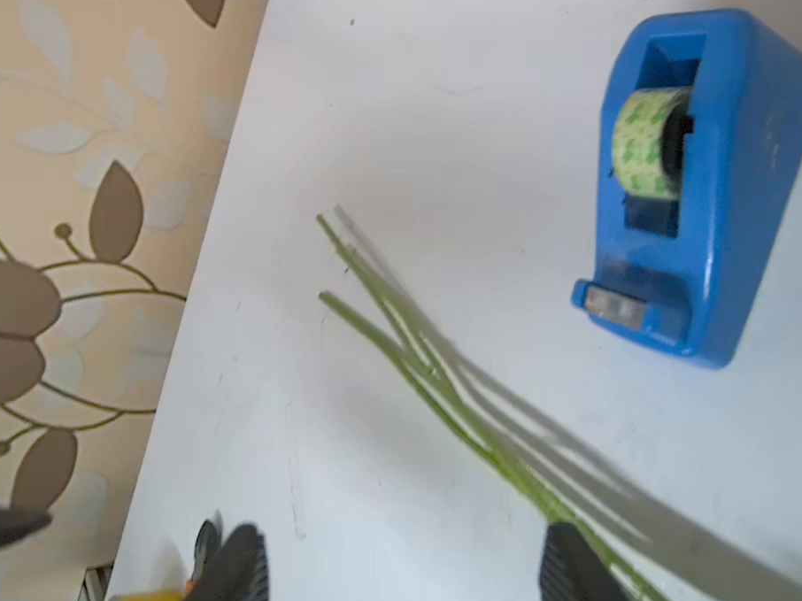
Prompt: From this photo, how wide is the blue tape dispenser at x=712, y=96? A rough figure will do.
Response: The blue tape dispenser at x=712, y=96: about 66 mm.

